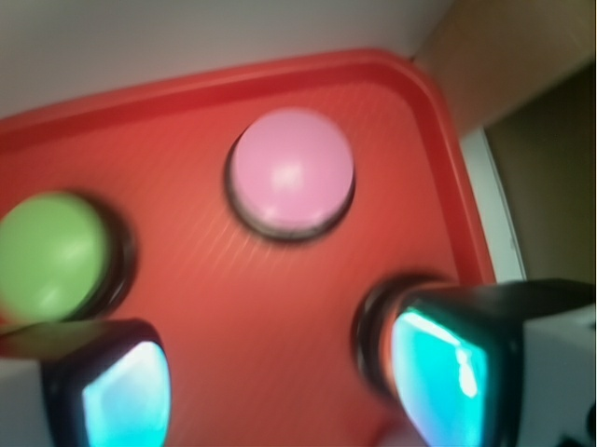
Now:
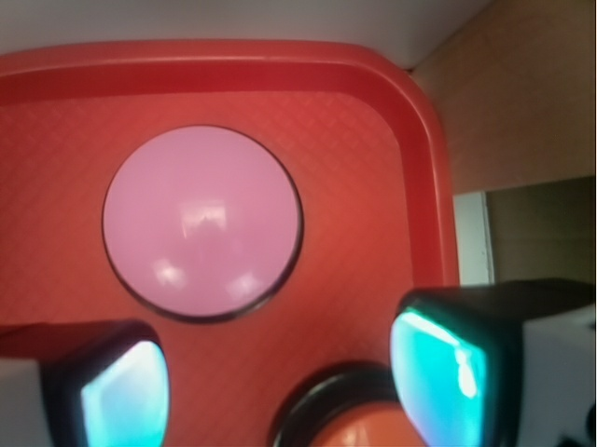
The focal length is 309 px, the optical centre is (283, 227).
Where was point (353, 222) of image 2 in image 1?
[388, 169]
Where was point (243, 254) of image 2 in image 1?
[319, 185]
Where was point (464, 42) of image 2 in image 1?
[444, 31]
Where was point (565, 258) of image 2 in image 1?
[553, 169]
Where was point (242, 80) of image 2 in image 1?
[298, 84]
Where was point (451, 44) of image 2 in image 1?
[436, 34]
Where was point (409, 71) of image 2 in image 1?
[412, 59]
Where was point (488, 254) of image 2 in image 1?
[499, 185]
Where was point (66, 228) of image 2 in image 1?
[195, 195]
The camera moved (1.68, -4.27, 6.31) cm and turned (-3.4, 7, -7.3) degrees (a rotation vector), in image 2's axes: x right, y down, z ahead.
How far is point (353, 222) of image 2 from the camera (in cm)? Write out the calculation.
In image 1: (388, 169)
Lens distortion: small
Corrected for the turn = (388, 169) rotated by (3.4, -7, 7.3) degrees = (356, 163)
Parallax in y = 163 - 222 = -59 px
Pixels from centre = 163 - 227 = -64 px
Depth = (focal length * move down - pixels from centre * move ahead) / parallax = (309 * (-4.27) - (-64) * 6.31) / (-59) = (-1319.43 - (-403.84)) / (-59) = -915.59 / (-59) = 15.5 cm
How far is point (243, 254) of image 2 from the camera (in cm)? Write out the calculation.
In image 1: (319, 185)
Lens distortion: small
Corrected for the turn = (319, 185) rotated by (3.4, -7, 7.3) degrees = (288, 169)
Parallax in y = 169 - 254 = -85 px
Pixels from centre = 169 - 227 = -58 px
Depth = (focal length * move down - pixels from centre * move ahead) / parallax = (309 * (-4.27) - (-58) * 6.31) / (-85) = (-1319.43 - (-365.98)) / (-85) = -953.45 / (-85) = 11.2 cm
